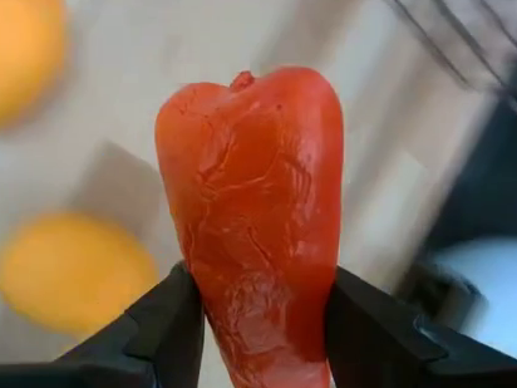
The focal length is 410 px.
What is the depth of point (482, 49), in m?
0.311
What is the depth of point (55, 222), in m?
0.179
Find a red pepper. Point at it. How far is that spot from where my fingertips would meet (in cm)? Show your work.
Where the fingertips would meet: pixel (261, 283), depth ≈ 11.0 cm
Red pepper: pixel (249, 134), depth ≈ 7.7 cm
Forward = object depth − fingertip depth = 7.7 − 11.0 = -3.3 cm
Right of the fingertips ≈ -0.5 cm
Down from the fingertips ≈ -3.4 cm
Straight-line distance = √(forward² + right² + down²) = √((-3.3)² + (-0.5)² + (-3.4)²) = 4.8 cm
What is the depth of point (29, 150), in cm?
20.8
